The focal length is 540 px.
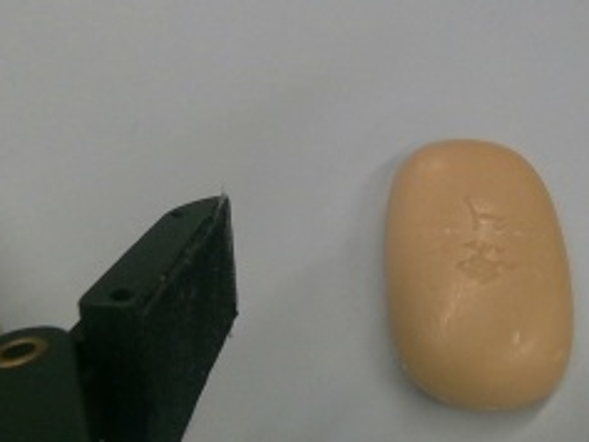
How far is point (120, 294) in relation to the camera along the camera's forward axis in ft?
0.239

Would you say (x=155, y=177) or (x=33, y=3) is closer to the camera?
(x=155, y=177)

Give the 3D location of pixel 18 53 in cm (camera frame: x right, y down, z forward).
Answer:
(-12.0, -7.4, 25.0)

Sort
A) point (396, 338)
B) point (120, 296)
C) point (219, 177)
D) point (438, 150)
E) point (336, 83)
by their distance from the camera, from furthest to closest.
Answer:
point (336, 83), point (219, 177), point (438, 150), point (396, 338), point (120, 296)

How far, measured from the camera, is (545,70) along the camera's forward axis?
225mm

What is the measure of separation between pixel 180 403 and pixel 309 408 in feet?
0.301

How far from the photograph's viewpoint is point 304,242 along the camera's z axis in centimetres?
19.2

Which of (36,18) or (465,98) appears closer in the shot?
(465,98)

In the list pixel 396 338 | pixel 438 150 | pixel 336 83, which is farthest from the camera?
pixel 336 83

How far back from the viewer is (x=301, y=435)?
0.160 metres

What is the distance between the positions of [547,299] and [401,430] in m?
0.058

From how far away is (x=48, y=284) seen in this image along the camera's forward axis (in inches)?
7.56

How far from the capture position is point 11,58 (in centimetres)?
24.9

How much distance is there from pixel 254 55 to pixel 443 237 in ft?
0.415

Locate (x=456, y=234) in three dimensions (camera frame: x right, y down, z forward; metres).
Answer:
(0.050, 0.004, 0.163)

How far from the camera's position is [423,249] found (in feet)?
0.534

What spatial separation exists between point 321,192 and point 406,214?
0.041 m

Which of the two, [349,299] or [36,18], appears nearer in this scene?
[349,299]

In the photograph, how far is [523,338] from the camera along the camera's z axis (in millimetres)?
147

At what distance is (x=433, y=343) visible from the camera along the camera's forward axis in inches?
5.96

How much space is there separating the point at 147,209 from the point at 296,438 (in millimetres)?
97

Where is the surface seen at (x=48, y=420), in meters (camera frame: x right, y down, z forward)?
(-0.024, 0.020, 0.058)

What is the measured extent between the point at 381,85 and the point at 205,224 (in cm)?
15.7
